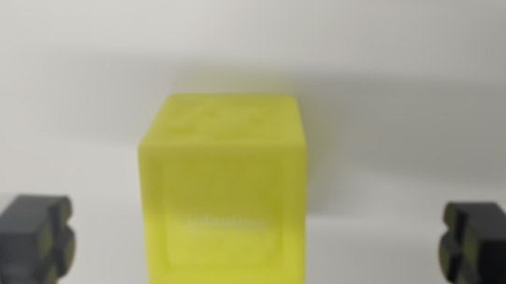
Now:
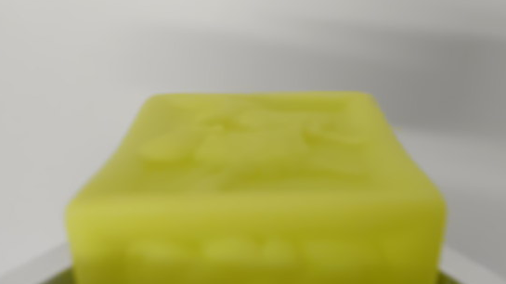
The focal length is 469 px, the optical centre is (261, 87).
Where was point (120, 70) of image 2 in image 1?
[31, 183]
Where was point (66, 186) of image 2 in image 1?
out of view
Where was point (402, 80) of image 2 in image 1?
[438, 189]
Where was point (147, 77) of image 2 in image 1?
[70, 192]
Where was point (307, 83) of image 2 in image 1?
hidden
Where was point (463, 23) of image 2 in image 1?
out of view
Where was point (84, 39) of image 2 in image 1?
out of view
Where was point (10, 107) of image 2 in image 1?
out of view
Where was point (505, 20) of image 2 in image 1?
out of view
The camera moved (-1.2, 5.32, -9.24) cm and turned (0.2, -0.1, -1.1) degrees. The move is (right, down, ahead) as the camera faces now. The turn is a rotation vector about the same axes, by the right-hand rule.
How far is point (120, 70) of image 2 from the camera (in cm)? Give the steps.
Match in image 1: (31, 183)
Lens distortion: small
With the camera's turn undone = (31, 183) rotated by (-0.2, 0.1, 1.1) degrees = (30, 180)
Parallax in y = 180 - 70 = 110 px
Pixels from centre = 180 - 87 = 93 px
Depth = (focal length * move down - pixels from centre * move ahead) / parallax = (469 * 5.32 - 93 * (-9.24)) / 110 = (2495.08 - (-859.32)) / 110 = 3354.4 / 110 = 30.5 cm
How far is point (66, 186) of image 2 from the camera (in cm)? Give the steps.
Match in image 1: out of view, so can't triangulate
Estimated depth: about 32.7 cm
